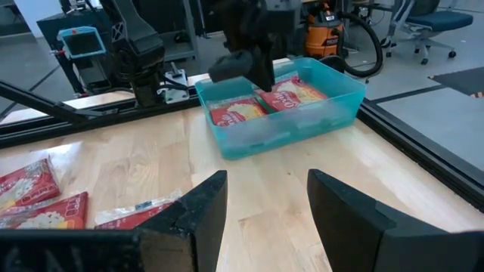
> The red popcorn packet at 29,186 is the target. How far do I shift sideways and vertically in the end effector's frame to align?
32.0 cm to the left, 13.3 cm down.
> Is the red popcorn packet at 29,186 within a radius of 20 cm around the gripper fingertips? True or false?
False.
